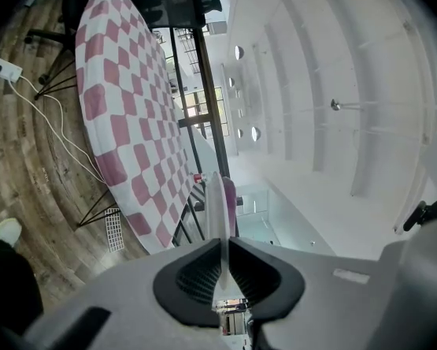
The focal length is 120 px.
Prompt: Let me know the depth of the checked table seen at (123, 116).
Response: 29.0 cm.

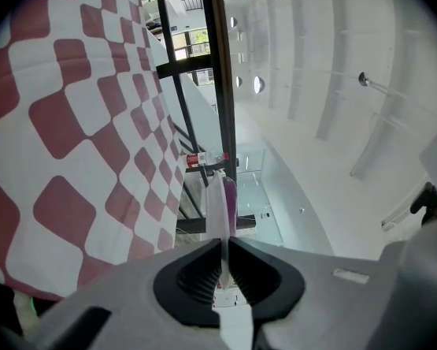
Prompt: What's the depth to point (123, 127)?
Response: 21.9 cm.

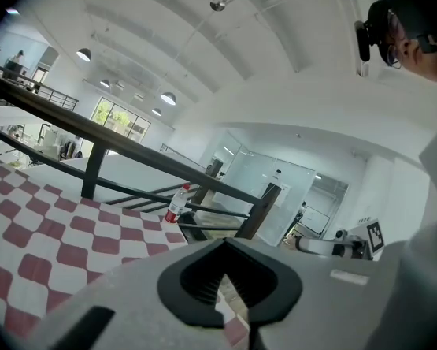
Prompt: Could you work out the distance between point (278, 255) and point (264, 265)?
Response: 1.5 cm.

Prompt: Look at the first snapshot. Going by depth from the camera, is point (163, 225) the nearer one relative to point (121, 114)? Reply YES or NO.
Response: NO.

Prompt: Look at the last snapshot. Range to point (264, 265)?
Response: 5.9 cm.

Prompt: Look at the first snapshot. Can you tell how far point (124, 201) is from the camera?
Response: 28.1 cm.

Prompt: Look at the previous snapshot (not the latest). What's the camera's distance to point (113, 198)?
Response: 17.9 cm.

